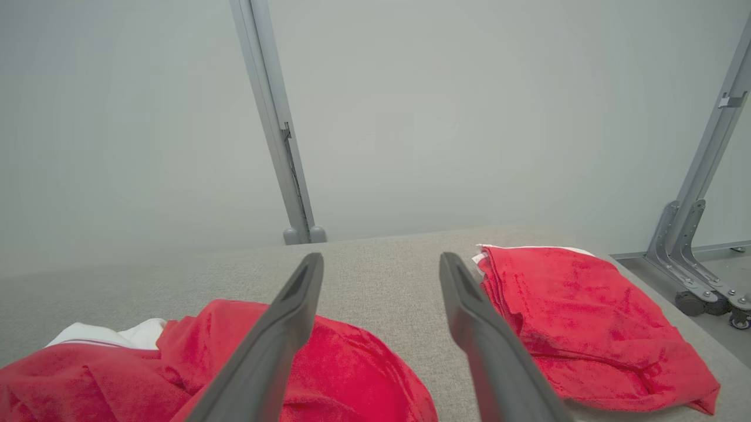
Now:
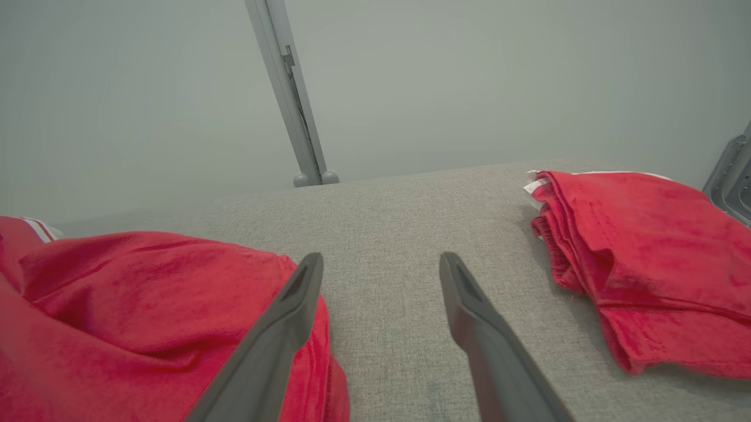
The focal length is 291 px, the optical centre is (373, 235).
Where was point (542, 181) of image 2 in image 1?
[485, 255]
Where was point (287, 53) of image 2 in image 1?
[285, 127]
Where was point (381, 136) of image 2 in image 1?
[364, 197]
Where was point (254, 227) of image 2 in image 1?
[251, 283]
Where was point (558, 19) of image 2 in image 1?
[511, 109]
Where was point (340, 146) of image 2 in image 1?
[327, 205]
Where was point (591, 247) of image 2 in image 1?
[511, 311]
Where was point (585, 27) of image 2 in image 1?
[534, 115]
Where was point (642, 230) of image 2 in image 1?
[550, 297]
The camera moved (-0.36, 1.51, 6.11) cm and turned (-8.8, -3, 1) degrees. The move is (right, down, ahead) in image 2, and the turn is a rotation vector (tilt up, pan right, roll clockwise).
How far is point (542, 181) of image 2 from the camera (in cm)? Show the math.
Match in image 1: (485, 255)
Lens distortion: small
With the camera's turn undone = (485, 255) rotated by (8.8, 3, -1) degrees = (503, 208)
Parallax in x = 503 − 542 = -39 px
Pixels from centre = 503 − 373 = 130 px
Depth = (focal length × move right − pixels from centre × move ahead) / parallax = (291 × (-0.36) − 130 × 6.11) / (-39) = (-104.76 − 794.3) / (-39) = -899.06 / (-39) = 23.1 cm
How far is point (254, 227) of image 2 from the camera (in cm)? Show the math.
Match in image 1: (251, 283)
Lens distortion: small
With the camera's turn undone = (251, 283) rotated by (8.8, 3, -1) degrees = (271, 239)
Parallax in x = 271 − 254 = 17 px
Pixels from centre = 271 − 373 = -102 px
Depth = (focal length × move right − pixels from centre × move ahead) / parallax = (291 × (-0.36) − (-102) × 6.11) / 17 = (-104.76 − (-623.22)) / 17 = 518.46 / 17 = 30.5 cm
